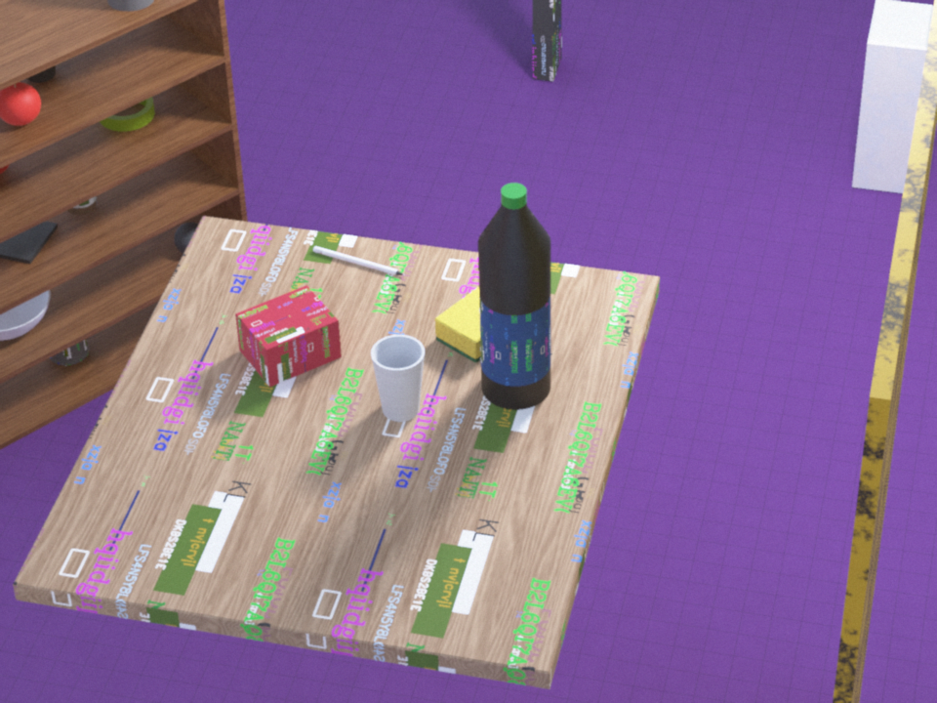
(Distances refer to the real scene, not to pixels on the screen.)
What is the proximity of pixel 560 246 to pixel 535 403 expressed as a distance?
5.085ft

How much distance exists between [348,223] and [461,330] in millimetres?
1567

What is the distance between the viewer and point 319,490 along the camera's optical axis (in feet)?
9.408

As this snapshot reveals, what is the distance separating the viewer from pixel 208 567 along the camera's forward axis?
9.107 ft

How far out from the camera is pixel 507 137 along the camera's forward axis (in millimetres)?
4759

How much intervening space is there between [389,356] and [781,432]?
4.342 feet

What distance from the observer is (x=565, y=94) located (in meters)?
4.865

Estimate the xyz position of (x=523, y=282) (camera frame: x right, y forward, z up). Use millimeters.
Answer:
(66, 2832, 82)

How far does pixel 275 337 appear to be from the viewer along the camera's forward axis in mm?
2984

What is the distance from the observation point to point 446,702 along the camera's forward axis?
3662mm

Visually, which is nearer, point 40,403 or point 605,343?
point 605,343

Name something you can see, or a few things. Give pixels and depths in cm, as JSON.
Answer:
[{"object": "bottle", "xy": [514, 305], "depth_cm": 285.4}, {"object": "box", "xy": [288, 335], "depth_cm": 298.6}]

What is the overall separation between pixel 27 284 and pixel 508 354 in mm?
1343

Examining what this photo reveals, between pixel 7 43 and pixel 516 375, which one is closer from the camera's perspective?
pixel 516 375

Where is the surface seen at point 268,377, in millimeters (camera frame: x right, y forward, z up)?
(-252, 2997, -33)

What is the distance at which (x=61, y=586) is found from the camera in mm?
2759

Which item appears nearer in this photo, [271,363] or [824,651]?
[271,363]

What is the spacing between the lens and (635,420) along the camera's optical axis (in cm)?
412.9
